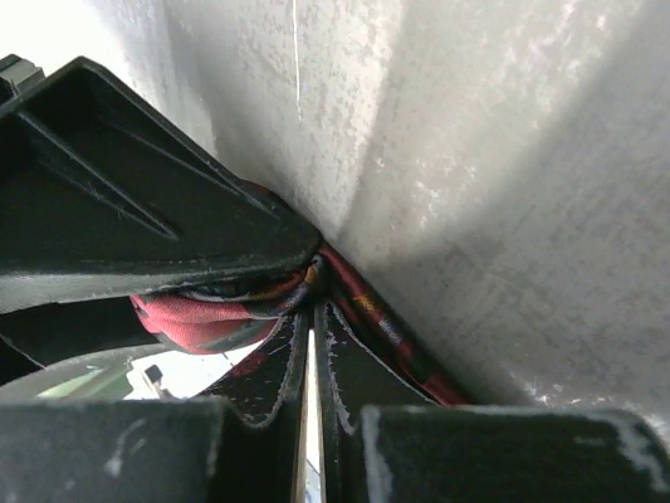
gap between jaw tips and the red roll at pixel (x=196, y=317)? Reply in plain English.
The red roll at pixel (x=196, y=317) sits 3.6 cm from the gripper's fingertips.
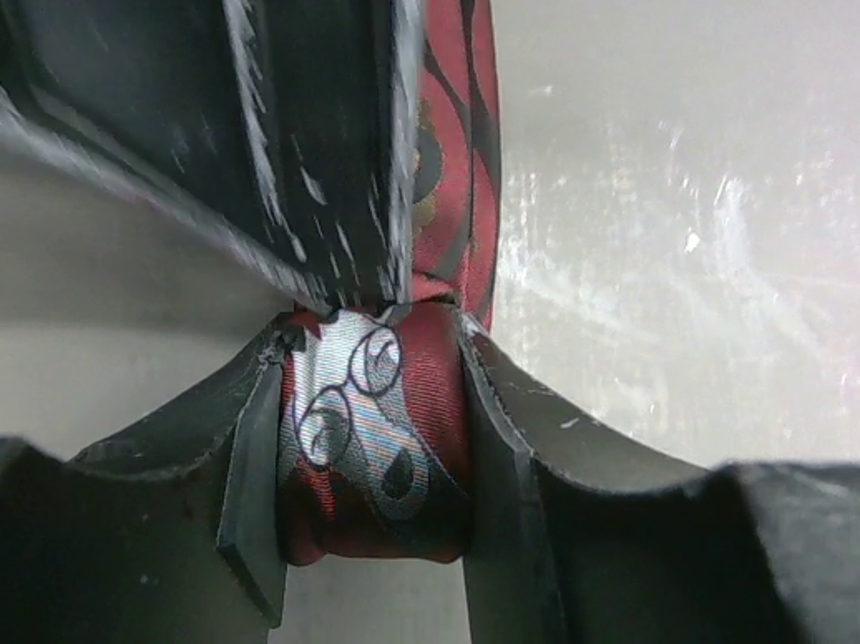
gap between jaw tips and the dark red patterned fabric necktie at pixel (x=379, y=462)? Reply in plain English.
The dark red patterned fabric necktie at pixel (x=379, y=462) sits 4.8 cm from the gripper's fingertips.
